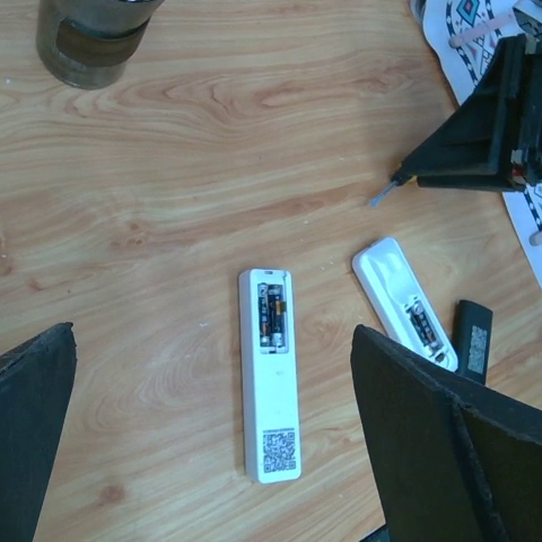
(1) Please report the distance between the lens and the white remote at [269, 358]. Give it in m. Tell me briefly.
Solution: The z-distance from the camera to the white remote at [269, 358] is 0.346 m.
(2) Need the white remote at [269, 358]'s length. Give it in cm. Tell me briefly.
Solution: Lengthwise, the white remote at [269, 358] comes in at around 14.8 cm.
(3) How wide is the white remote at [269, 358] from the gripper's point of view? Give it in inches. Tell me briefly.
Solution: Edge to edge, the white remote at [269, 358] spans 1.5 in.
